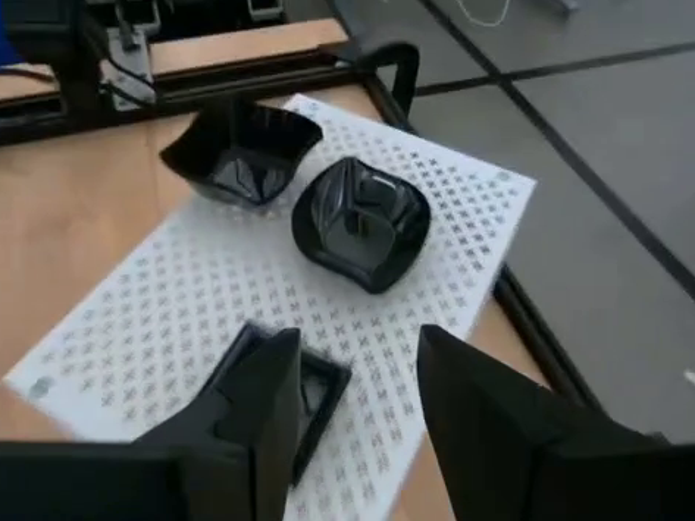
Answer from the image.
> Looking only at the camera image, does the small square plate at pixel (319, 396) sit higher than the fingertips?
No.
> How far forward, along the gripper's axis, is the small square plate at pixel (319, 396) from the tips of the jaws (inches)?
4.0 inches or so.
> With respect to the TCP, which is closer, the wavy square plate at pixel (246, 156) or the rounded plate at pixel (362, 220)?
Nearer: the rounded plate
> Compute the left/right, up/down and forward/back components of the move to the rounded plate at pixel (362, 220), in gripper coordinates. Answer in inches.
The TCP reaches the rounded plate at pixel (362, 220) after a tool-frame translation of 0.9 inches to the right, 1.0 inches down and 7.7 inches forward.
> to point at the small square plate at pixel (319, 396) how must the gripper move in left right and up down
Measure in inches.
Shift 0.2 inches to the left and 3.5 inches down.
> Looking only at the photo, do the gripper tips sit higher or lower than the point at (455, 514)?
In the photo, the gripper tips appear higher than the point at (455, 514).
